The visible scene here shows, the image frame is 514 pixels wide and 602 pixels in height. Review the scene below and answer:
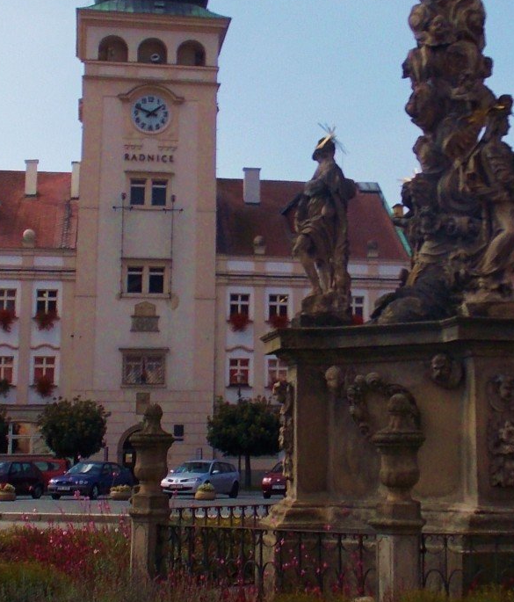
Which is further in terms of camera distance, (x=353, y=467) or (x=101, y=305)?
(x=101, y=305)

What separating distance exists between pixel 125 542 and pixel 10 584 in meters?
2.07

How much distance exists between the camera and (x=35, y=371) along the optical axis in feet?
196

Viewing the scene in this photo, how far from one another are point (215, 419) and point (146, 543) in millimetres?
43558

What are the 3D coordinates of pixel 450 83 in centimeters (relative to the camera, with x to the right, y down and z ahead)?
(201, -226, 1167)

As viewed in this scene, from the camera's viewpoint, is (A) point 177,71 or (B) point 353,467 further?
(A) point 177,71

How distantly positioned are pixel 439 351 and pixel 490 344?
51 cm

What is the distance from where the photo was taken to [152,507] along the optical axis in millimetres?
10623

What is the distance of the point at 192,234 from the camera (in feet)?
200

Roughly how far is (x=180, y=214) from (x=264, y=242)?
4810 millimetres

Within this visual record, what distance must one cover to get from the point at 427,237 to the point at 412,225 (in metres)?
0.28

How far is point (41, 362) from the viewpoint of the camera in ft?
197

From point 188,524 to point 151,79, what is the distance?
54.3 metres

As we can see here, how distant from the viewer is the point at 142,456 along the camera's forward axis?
36.3 ft

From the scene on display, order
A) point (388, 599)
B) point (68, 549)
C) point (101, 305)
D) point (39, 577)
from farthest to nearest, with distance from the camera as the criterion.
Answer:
point (101, 305) > point (68, 549) > point (39, 577) > point (388, 599)

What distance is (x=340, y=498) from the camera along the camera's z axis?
10608mm

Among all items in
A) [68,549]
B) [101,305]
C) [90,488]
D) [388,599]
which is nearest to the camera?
[388,599]

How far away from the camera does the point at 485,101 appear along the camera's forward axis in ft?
37.5

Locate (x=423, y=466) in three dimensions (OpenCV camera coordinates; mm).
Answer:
(1482, 1478, 9972)

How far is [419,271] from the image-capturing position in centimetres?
1123

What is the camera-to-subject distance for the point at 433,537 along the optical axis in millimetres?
9342

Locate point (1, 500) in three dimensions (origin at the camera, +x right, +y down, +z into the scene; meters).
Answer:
(-8.08, 6.36, 36.83)
